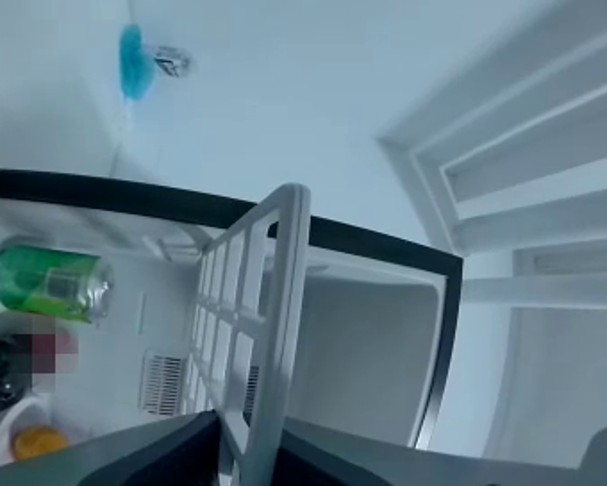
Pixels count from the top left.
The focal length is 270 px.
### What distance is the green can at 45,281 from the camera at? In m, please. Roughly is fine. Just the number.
0.16

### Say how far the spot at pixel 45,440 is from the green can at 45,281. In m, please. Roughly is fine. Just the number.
0.19

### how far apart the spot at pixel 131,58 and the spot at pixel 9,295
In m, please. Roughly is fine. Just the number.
0.59

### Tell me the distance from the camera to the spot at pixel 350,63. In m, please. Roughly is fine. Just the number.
0.66

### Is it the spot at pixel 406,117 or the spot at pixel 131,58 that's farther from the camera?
spot at pixel 406,117

